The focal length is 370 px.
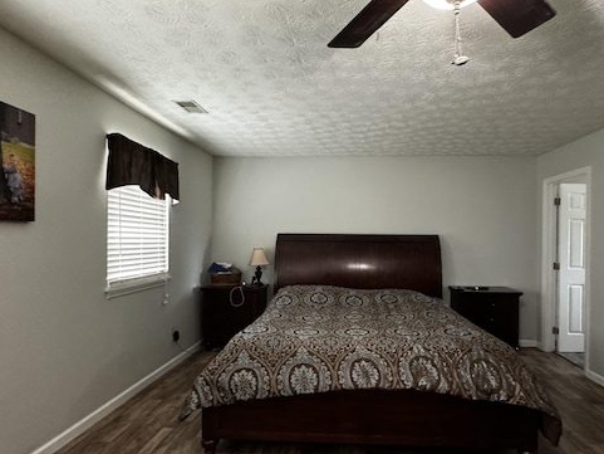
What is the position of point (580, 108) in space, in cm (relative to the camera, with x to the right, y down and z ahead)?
(221, -93, 275)

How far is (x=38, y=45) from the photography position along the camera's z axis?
225 cm

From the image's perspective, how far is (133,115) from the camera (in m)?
3.25

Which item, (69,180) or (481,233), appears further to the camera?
(481,233)

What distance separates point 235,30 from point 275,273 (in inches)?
115

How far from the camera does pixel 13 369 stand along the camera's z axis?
2092 millimetres

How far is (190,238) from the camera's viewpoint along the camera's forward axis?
4.21m

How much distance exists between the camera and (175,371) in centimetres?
368

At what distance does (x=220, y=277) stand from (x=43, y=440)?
7.46 feet

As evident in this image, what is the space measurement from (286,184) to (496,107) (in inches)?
101

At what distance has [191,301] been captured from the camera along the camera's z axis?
424cm

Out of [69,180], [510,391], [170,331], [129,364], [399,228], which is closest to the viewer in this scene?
[510,391]

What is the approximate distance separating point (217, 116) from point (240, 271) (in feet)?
6.61

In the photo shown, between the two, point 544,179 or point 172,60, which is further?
point 544,179

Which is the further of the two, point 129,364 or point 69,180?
point 129,364

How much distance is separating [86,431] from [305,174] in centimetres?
328

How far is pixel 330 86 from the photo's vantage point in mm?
2533

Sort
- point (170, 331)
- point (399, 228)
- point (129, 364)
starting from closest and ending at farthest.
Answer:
point (129, 364), point (170, 331), point (399, 228)

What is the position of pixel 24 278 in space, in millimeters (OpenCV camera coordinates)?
(-1544, 297, 2190)

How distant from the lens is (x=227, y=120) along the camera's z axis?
335 centimetres

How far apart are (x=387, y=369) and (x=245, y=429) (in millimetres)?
946

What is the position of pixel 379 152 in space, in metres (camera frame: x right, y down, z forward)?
(0.94, -0.87, 4.31)

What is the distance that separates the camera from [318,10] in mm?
1737
